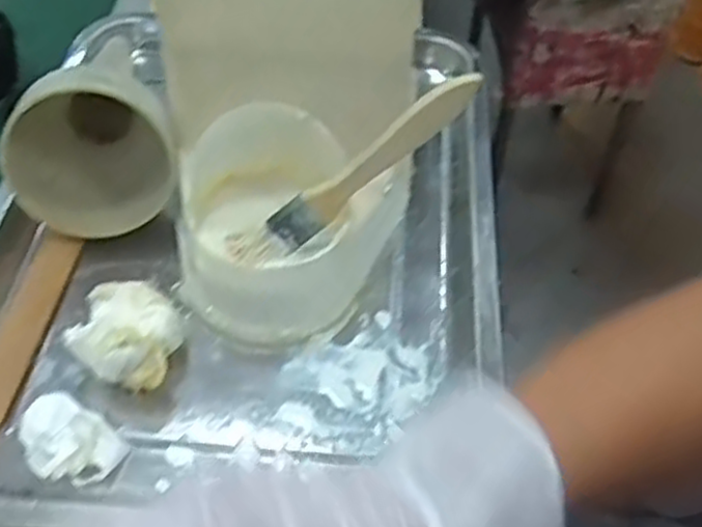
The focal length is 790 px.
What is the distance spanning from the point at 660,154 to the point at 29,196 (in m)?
1.278

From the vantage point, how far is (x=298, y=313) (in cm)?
40.6

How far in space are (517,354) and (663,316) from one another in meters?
1.188

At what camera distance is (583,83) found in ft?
4.326

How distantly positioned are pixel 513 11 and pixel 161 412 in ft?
3.430

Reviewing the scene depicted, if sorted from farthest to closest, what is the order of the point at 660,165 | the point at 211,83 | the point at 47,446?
the point at 660,165
the point at 211,83
the point at 47,446

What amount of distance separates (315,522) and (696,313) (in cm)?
17.7

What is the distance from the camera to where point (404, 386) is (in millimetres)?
408

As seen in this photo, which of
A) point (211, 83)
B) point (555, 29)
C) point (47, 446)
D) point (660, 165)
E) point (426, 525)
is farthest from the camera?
point (660, 165)

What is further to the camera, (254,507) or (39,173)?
(39,173)

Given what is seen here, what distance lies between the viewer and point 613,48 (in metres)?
1.270

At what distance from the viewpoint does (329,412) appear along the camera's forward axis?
1.291ft

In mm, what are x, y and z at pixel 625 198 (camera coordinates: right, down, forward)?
(529, -125, 1530)

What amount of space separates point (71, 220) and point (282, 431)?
177mm

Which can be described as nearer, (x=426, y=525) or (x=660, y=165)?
(x=426, y=525)

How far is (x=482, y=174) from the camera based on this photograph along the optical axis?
49.4cm

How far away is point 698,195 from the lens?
1.507m

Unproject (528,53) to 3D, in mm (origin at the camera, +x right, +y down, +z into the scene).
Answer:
(288, -341, 1286)

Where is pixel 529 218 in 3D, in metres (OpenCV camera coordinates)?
(0.319, -0.081, 1.419)

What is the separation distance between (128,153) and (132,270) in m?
0.083

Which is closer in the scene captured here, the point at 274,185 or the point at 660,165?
the point at 274,185

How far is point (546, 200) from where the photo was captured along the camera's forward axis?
60.57 inches

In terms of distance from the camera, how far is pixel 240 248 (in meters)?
0.404
